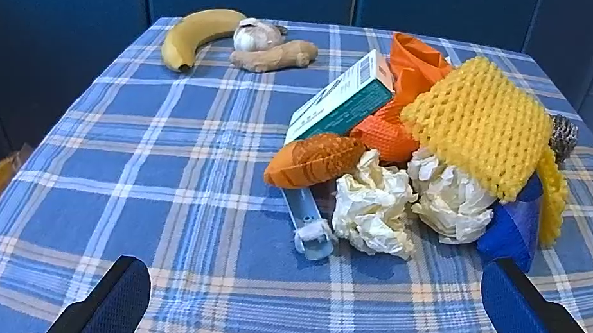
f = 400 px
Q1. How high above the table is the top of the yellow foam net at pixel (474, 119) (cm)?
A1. Measured up from the table, the highest point of the yellow foam net at pixel (474, 119) is at 9.2 cm.

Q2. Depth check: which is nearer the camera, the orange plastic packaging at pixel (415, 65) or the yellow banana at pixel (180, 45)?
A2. Between the orange plastic packaging at pixel (415, 65) and the yellow banana at pixel (180, 45), the one that comes first in depth is the orange plastic packaging.

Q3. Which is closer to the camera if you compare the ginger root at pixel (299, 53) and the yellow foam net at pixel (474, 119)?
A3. Comparing how far the ginger root at pixel (299, 53) and the yellow foam net at pixel (474, 119) are from the camera, the nearer is the yellow foam net.

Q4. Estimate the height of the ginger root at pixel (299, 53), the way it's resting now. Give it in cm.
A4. In this pose, the height of the ginger root at pixel (299, 53) is 2.2 cm.

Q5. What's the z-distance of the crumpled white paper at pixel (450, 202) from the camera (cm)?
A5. The crumpled white paper at pixel (450, 202) lies at roughly 23.8 cm from the camera.

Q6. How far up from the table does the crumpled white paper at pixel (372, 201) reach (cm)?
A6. As it sits, the crumpled white paper at pixel (372, 201) is 4.7 cm tall.

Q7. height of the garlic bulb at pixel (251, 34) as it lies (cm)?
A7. The garlic bulb at pixel (251, 34) rises 3.3 cm from the table.

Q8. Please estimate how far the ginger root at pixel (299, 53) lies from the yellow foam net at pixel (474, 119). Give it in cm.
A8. From the ginger root at pixel (299, 53) to the yellow foam net at pixel (474, 119) it is 22.8 cm.

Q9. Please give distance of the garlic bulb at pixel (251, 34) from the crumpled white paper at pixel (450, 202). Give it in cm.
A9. The actual distance between the garlic bulb at pixel (251, 34) and the crumpled white paper at pixel (450, 202) is close to 28.1 cm.

